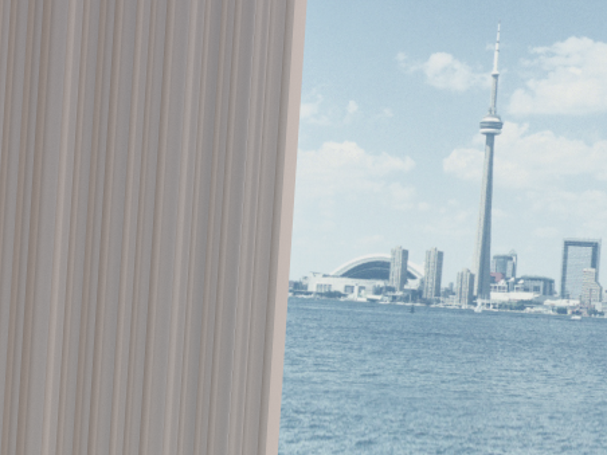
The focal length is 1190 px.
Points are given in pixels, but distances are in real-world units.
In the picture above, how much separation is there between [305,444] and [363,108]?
9479 mm

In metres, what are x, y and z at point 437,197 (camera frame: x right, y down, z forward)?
(3.61, -0.79, 32.16)

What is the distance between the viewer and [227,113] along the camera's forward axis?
2166 mm

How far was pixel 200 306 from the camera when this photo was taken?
84.2 inches

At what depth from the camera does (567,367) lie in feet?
100

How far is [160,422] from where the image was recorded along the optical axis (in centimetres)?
212

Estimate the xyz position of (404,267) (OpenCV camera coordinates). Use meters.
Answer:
(2.76, 1.10, 32.33)

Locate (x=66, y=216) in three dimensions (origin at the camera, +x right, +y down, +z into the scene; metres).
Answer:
(-0.41, -0.02, 2.09)

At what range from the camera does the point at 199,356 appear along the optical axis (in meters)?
2.10

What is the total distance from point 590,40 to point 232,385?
99.6 feet

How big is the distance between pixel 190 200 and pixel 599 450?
29.6 metres

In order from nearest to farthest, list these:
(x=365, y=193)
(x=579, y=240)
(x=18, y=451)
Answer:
(x=18, y=451) → (x=579, y=240) → (x=365, y=193)

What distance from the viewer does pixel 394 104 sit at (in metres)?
32.8

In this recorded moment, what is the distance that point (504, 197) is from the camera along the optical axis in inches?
1241

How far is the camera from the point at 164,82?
212cm

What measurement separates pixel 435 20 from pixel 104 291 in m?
31.3

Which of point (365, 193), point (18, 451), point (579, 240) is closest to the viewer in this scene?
point (18, 451)

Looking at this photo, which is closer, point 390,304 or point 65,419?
point 65,419

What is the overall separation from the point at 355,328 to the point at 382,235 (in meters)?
2.65

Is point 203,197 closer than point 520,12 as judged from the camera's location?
Yes

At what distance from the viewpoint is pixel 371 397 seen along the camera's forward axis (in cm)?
3236

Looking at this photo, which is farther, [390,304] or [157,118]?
[390,304]

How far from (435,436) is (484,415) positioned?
1.45 metres
